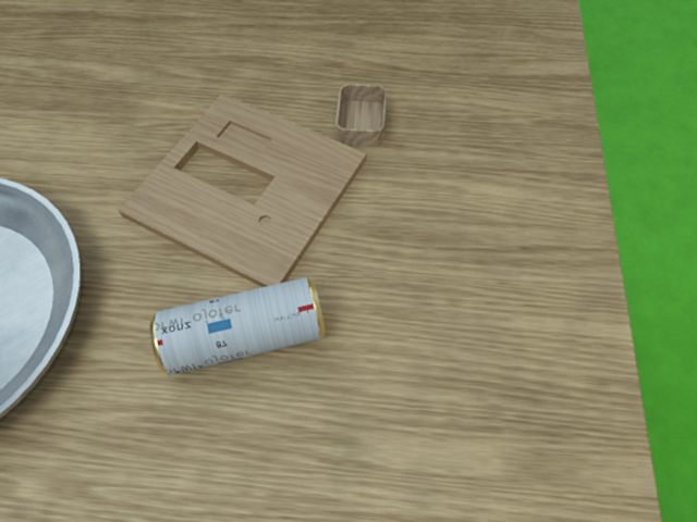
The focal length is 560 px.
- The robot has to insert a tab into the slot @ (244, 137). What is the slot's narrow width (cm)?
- 2.5 centimeters
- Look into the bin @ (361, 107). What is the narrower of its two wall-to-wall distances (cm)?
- 4.6 centimeters
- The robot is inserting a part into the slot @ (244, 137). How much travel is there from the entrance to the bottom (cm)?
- 0.5 centimeters
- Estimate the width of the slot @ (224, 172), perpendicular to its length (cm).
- 3.9 centimeters
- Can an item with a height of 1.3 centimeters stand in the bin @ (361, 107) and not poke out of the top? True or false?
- true
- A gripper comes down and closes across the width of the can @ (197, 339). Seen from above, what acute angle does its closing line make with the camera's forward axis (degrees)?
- 15 degrees
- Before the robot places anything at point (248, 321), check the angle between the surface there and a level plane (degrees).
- 21 degrees
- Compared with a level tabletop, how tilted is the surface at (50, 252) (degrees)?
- 27 degrees
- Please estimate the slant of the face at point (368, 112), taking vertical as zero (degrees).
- 90 degrees
